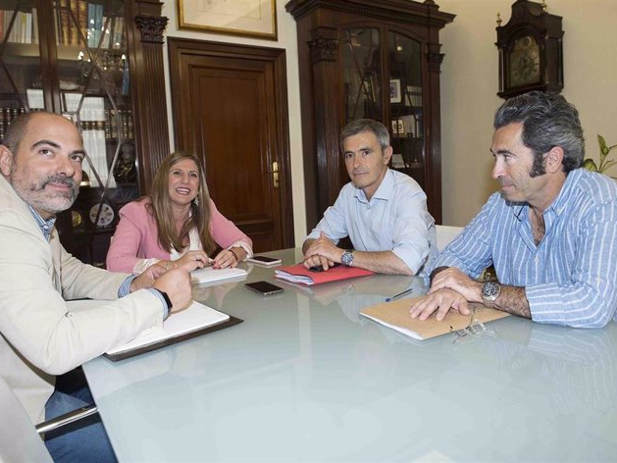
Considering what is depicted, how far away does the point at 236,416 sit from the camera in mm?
730

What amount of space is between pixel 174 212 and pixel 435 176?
2.70 meters

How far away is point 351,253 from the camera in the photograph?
5.71 ft

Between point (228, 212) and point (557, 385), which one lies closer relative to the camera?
point (557, 385)

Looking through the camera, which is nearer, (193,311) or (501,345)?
(501,345)

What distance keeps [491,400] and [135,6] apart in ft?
10.5

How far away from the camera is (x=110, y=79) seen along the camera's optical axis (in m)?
3.10

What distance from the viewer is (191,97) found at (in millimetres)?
3405

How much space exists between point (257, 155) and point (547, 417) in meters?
3.26

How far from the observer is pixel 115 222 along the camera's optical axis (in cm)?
320

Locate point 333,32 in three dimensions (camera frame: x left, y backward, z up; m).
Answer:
(-0.18, -3.55, 1.50)

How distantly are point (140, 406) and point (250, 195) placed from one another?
9.91 feet

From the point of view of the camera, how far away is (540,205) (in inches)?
54.8

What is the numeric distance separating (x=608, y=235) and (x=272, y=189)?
2874 mm

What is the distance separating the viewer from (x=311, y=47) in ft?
11.9

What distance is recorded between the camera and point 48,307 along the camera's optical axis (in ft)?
3.08

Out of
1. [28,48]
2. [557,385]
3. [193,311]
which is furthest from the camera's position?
[28,48]

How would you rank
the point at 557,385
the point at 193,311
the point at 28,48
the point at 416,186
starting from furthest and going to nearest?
1. the point at 28,48
2. the point at 416,186
3. the point at 193,311
4. the point at 557,385

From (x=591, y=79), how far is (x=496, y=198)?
2.44 m

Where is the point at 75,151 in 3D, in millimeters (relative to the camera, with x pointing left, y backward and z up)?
(648, -1295, 222)

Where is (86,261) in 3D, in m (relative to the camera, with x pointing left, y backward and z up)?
(1.47, -3.09, -0.20)

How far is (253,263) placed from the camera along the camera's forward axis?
1999mm
